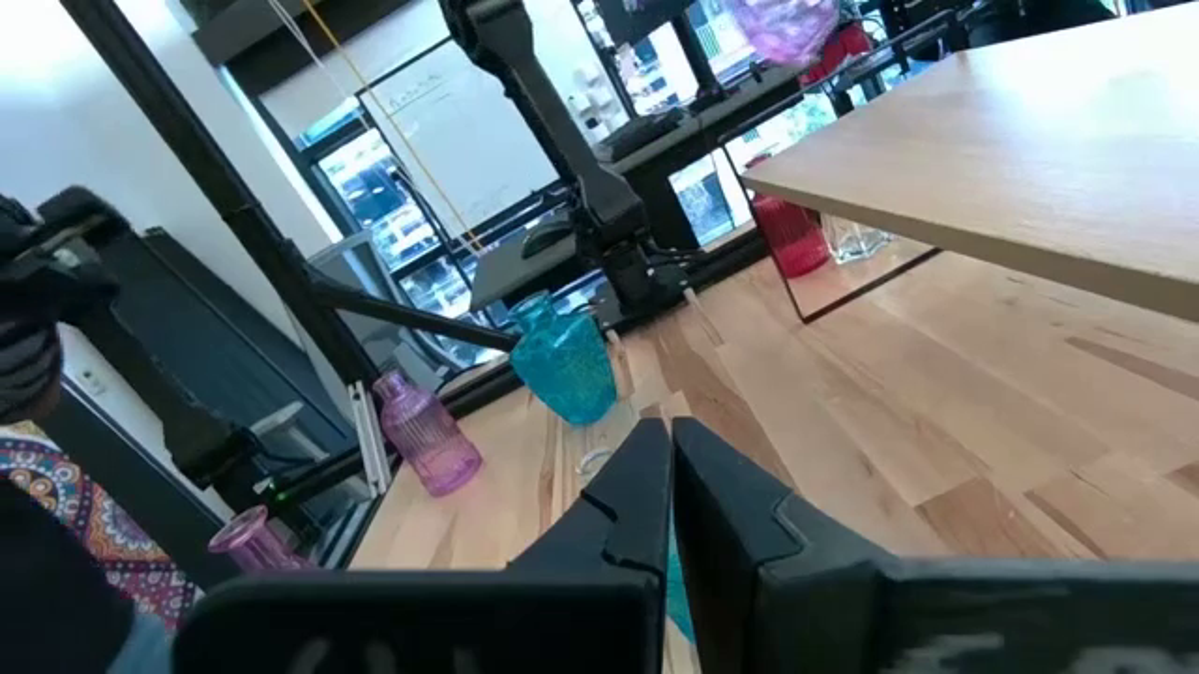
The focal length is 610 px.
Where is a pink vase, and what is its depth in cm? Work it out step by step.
Pixel: (418, 424)
Opposite edges: (381, 377), (463, 484)
Apparent size = √((463 - 381)² + (484 - 377)²) = 135 px
Real size ≈ 13.8 cm
Depth = focal length · real size / apparent size = 610 · 13.8 / 135 = 62.4 cm
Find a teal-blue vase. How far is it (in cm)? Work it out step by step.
Pixel: (559, 354)
Opposite edges: (530, 298), (592, 422)
Apparent size = √((592 - 530)² + (422 - 298)²) = 139 px
Real size ≈ 13.3 cm
Depth = focal length · real size / apparent size = 610 · 13.3 / 139 = 58.4 cm
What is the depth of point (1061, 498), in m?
0.27
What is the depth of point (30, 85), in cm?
263.6
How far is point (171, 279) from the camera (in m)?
3.03
